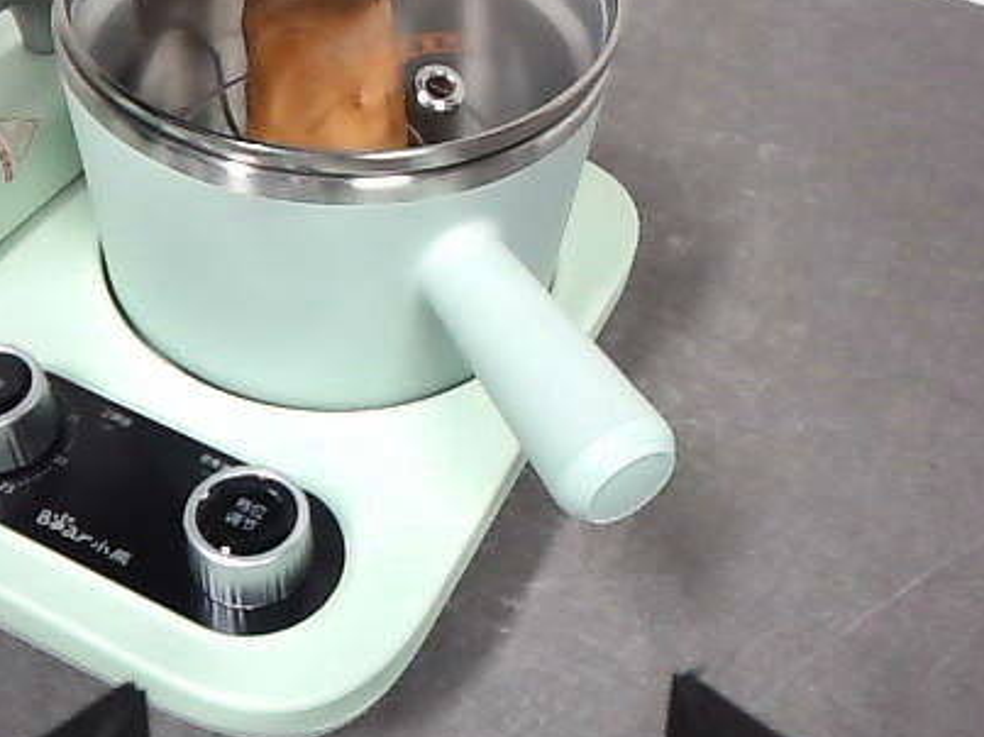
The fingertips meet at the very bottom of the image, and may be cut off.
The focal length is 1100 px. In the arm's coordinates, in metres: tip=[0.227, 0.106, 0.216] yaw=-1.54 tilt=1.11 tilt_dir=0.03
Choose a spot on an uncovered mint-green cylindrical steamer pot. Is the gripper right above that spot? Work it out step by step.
Uncovered mint-green cylindrical steamer pot: pixel (311, 279)
Spot straight below the gripper: below the image
Offset right in the image ≈ -0.026 m
Offset up in the image ≈ 0.170 m
Image right, in the arm's axes = (cos(yaw), sin(yaw)) = (cos(-1.54), sin(-1.54)) = (0.031, -1.000)
Image up, in the arm's axes = (-sin(yaw), cos(yaw)) = (1.000, 0.031)
Move = offset right × image right + offset up × image up = -0.026 × (0.031, -1.000) + 0.170 × (1.000, 0.031) = (0.169, 0.031) m
New position = tip + move = (0.227, 0.106) + (0.169, 0.031) = (0.396, 0.137) m
Length of the move = √(0.169² + 0.031²) = 0.172 m
Lined up (within 0.02 m)? 0.172 ≥ 0.02, so no
